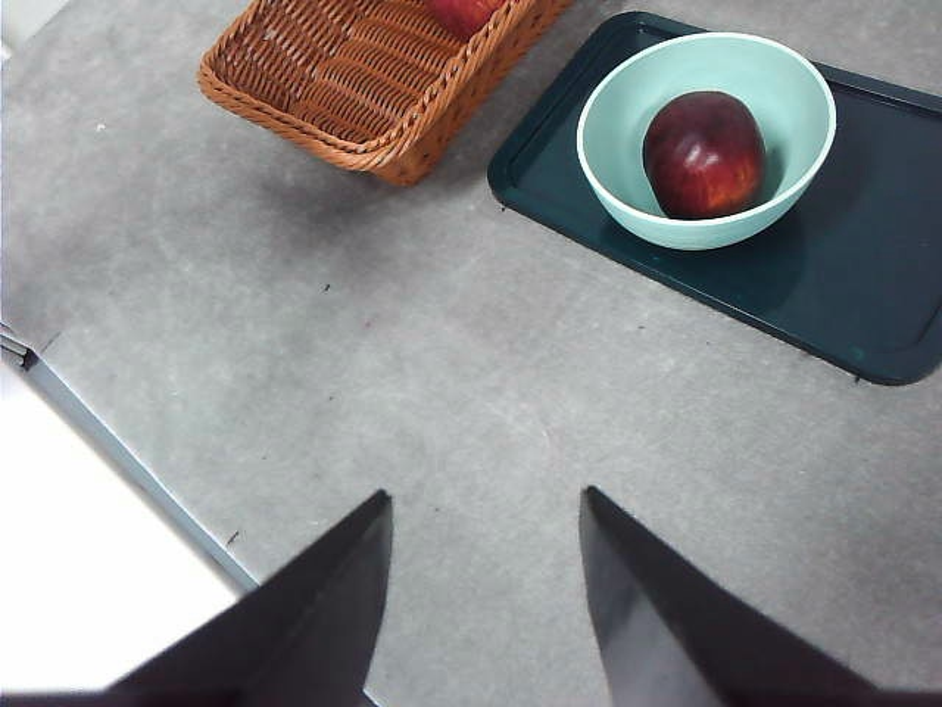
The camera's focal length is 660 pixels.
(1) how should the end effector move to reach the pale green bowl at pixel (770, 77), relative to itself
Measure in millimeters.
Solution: right 146; up 79; forward 262
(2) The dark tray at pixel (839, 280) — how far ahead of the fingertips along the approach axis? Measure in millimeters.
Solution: 219
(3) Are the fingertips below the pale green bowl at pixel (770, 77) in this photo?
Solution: yes
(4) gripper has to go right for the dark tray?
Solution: yes
